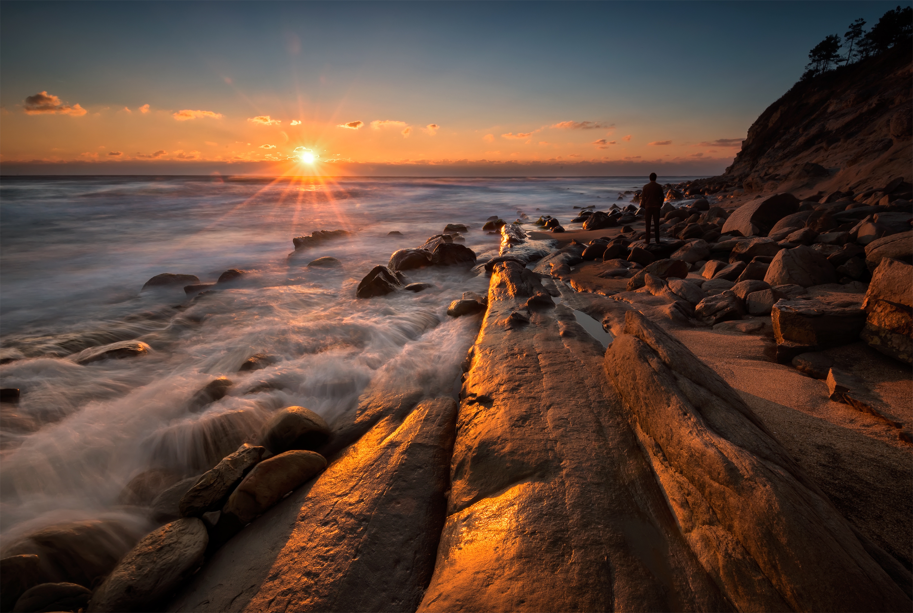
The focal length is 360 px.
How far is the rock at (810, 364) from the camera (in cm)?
319.7
